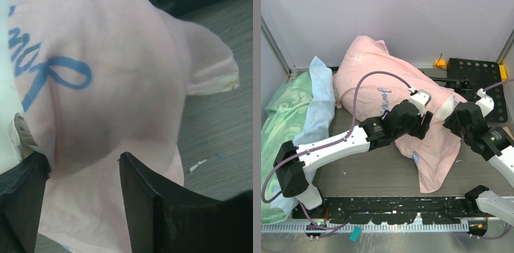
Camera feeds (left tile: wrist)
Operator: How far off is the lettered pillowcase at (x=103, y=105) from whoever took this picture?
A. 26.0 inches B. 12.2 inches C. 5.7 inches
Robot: C.
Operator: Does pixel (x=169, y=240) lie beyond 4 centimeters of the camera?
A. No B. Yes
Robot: B.
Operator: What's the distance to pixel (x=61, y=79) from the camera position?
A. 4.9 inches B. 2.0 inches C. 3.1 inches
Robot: A.
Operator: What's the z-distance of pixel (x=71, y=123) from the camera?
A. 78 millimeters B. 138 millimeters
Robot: B.
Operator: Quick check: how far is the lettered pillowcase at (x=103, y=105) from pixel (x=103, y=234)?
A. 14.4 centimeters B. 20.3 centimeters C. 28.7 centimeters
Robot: A.
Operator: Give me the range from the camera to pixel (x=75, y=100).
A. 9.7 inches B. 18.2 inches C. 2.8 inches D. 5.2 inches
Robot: D.
